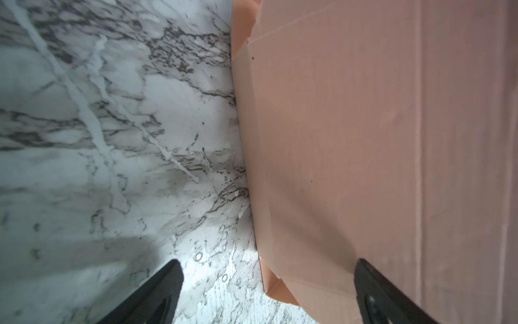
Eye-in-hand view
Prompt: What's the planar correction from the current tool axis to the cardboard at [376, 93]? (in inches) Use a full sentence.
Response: The alignment correction needed for the cardboard at [376, 93] in the end effector's frame is 1.9 inches to the right and 3.1 inches up.

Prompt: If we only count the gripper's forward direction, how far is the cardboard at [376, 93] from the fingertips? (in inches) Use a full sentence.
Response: Moving straight along its axis, the tool tip reaches the level of the cardboard at [376, 93] after 0.8 inches.

